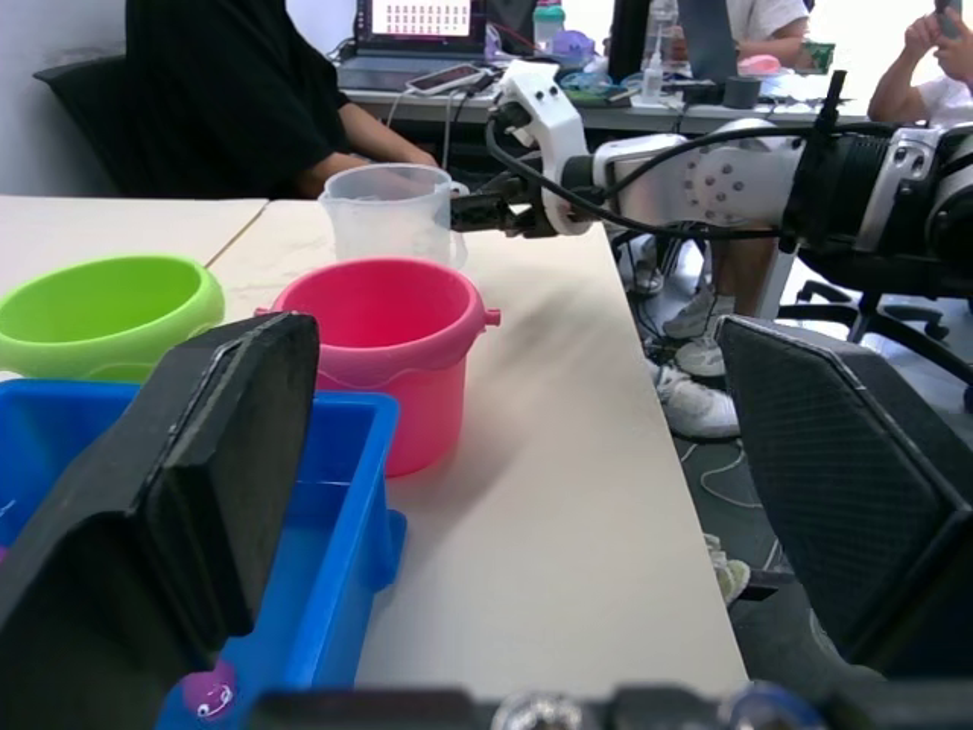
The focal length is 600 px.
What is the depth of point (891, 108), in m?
1.203
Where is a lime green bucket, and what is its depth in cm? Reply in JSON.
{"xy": [99, 320], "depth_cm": 35.4}
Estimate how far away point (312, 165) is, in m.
0.916
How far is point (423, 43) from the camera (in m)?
1.259
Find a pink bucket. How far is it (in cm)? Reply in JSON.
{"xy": [400, 320], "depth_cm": 36.1}
